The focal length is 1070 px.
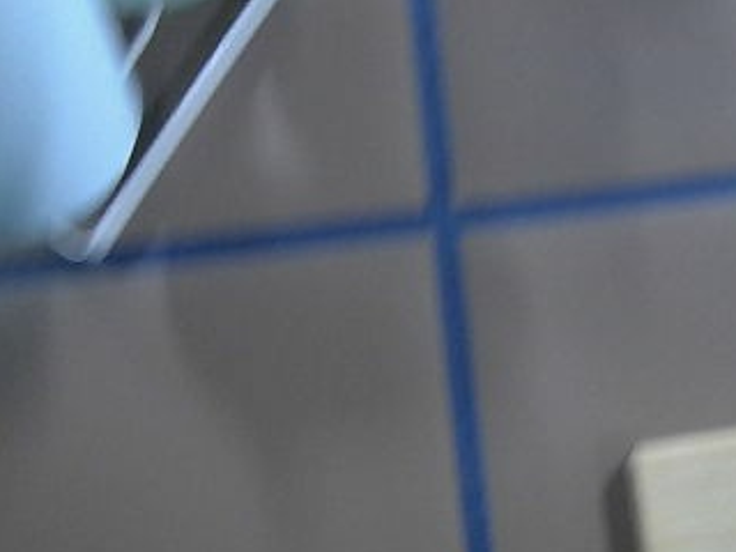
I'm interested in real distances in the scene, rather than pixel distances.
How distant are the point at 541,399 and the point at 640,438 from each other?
1.50 inches

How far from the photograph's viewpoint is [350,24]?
40.3cm

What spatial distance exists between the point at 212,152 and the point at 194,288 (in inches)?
1.95

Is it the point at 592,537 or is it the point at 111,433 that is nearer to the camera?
the point at 592,537

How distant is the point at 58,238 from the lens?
0.41m

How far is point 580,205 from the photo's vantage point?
0.38 m

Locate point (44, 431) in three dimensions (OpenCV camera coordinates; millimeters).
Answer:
(-114, 56, 397)

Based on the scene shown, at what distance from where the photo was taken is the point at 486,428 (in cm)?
37.7

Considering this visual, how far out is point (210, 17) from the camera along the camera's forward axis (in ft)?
1.34

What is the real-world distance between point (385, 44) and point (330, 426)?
0.459ft

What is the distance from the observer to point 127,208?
1.315ft

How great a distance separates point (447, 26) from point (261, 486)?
0.18 metres

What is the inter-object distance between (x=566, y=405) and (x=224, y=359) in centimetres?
12.4

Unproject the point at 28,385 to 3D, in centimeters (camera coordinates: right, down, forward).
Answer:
(-12.0, 4.0, 40.0)

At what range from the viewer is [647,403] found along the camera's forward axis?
371 mm

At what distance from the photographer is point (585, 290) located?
0.38 meters

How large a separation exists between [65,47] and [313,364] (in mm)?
144

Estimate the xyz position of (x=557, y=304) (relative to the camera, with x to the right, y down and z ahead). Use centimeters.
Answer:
(6.8, 1.0, 38.0)

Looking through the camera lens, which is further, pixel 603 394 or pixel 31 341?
pixel 31 341

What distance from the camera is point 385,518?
37.7 cm
